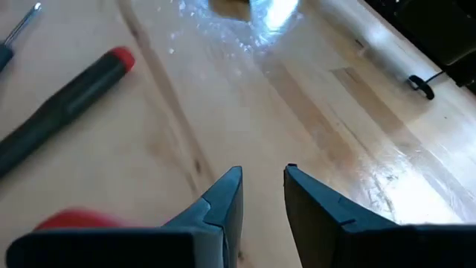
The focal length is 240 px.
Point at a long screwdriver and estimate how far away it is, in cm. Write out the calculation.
Pixel: (63, 105)
Edges: (50, 97), (71, 123)
Apparent size = √((71 - 50)² + (123 - 97)²) = 33 px
Physical size ≈ 1.5 cm
Distance = focal length · physical size / apparent size = 240 · 1.5 / 33 = 10.9 cm
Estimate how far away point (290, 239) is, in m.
0.124
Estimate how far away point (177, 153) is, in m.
0.126
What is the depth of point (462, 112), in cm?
33.0
